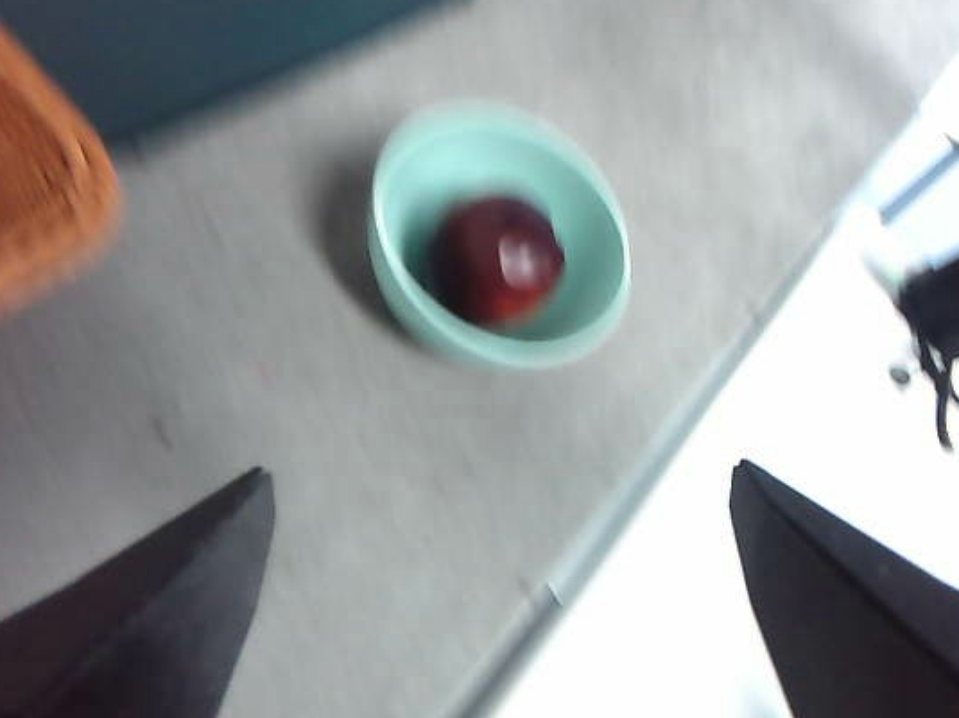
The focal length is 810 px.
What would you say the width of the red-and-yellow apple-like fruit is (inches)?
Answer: About 2.2in
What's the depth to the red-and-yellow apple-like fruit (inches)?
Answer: About 13.6in
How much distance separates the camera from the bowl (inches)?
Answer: About 15.0in
